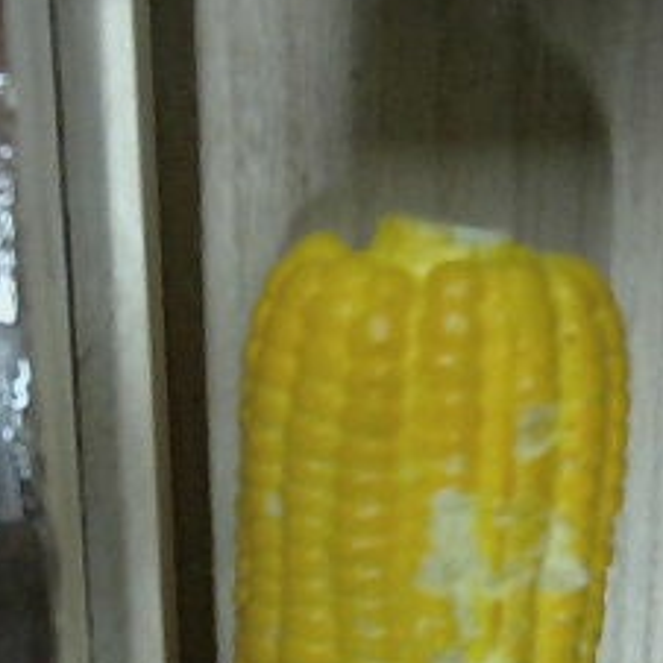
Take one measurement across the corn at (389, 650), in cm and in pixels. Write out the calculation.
Physical size ≈ 4.3 cm
Opposite edges: (236, 645), (593, 658)
Apparent size = sqrt((593 - 236)^2 + (658 - 645)^2) = 357 px
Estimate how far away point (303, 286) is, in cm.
15.4
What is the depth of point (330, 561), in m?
0.155
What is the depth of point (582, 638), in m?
0.162
